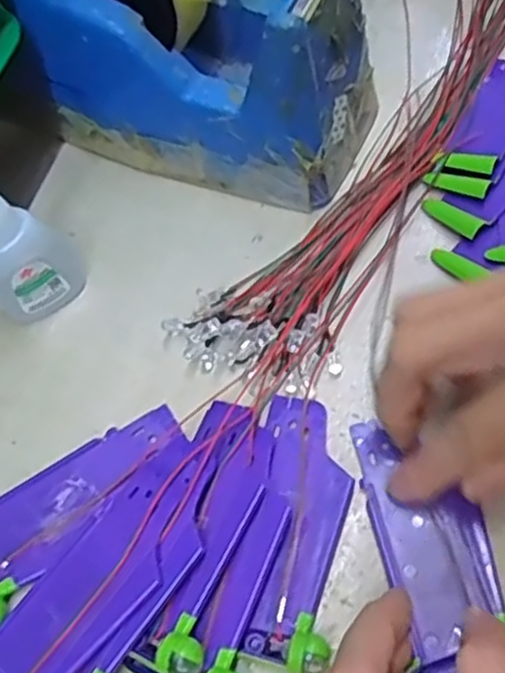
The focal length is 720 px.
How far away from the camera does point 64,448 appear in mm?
284

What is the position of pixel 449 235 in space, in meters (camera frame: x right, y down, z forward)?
(0.084, -0.043, 0.303)

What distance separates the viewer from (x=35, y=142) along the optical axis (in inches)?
14.04

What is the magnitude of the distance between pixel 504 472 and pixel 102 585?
0.447 ft

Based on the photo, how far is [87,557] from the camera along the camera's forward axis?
0.840 ft

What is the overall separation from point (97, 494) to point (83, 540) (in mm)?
17

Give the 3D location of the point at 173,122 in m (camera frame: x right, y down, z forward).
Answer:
(-0.034, -0.092, 0.308)

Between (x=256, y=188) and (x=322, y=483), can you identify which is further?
(x=256, y=188)

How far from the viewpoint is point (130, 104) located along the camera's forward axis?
31.0 centimetres

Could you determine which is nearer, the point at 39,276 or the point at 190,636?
the point at 190,636

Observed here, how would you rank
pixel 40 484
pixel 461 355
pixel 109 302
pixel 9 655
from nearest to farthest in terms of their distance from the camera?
1. pixel 461 355
2. pixel 9 655
3. pixel 40 484
4. pixel 109 302

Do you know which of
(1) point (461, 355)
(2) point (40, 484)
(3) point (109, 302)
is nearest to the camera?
(1) point (461, 355)

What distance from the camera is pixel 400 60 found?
352mm

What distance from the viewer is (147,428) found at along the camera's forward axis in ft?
0.928

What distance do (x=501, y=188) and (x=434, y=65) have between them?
83 millimetres

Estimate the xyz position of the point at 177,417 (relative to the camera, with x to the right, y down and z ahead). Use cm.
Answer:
(-2.9, 3.1, 28.4)

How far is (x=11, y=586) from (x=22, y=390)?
7.6 cm

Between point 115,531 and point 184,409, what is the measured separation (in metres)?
0.052

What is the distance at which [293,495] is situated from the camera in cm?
26.1

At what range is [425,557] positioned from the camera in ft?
0.816

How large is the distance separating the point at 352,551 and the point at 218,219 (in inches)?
6.09

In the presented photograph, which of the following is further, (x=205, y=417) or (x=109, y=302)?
(x=109, y=302)

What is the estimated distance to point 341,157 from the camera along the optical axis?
316 millimetres
